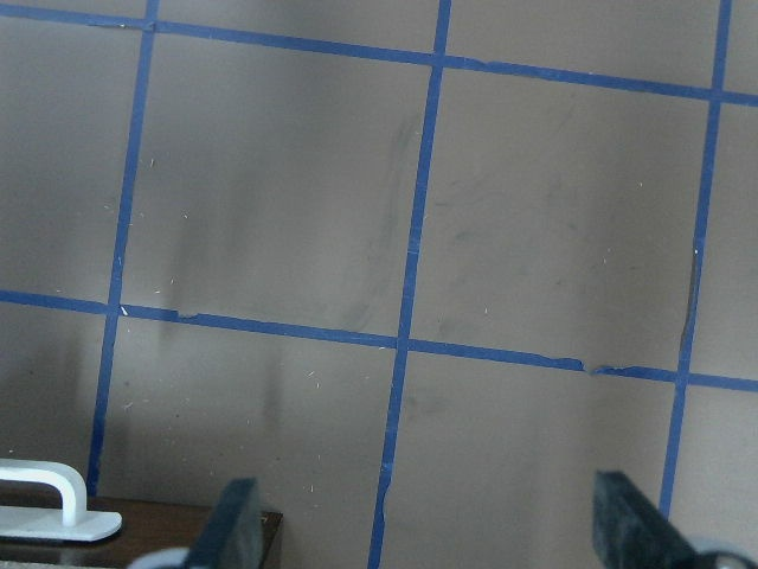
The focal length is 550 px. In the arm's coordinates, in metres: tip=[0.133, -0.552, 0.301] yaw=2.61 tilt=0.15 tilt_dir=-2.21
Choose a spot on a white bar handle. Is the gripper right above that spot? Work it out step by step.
White bar handle: pixel (59, 474)
Going straight down, the gripper lands at: (393, 373)
Offset right in the picture: about -0.206 m
Offset up in the picture: about -0.044 m
Picture right, in the arm's axes = (cos(yaw), sin(yaw)) = (cos(2.61), sin(2.61)) = (-0.862, 0.507)
Picture up, in the arm's axes = (-sin(yaw), cos(yaw)) = (-0.507, -0.862)
Move = offset right * picture right + offset up * picture up = -0.206 * (-0.862, 0.507) + (-0.044) * (-0.507, -0.862) = (0.200, -0.067) m
Goal = tip + move = (0.133, -0.552) + (0.200, -0.067) = (0.333, -0.619) m
Distance to move = sqrt(0.200^2 + (-0.067)^2) = 0.211 m
Lined up (within 0.02 m)? 0.211 >= 0.02, so no
